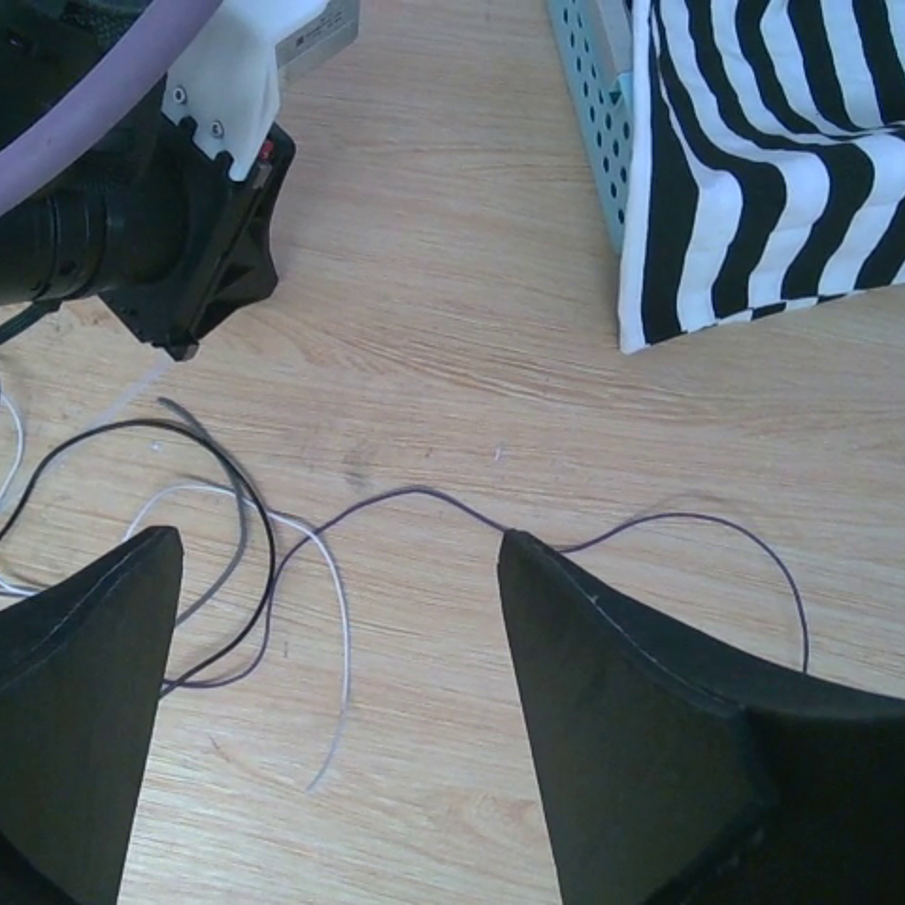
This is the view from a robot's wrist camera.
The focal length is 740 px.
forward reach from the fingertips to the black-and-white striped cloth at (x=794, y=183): 21.0 centimetres
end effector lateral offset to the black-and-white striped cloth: Right 19.1 centimetres
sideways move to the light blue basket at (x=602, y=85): Right 12.4 centimetres
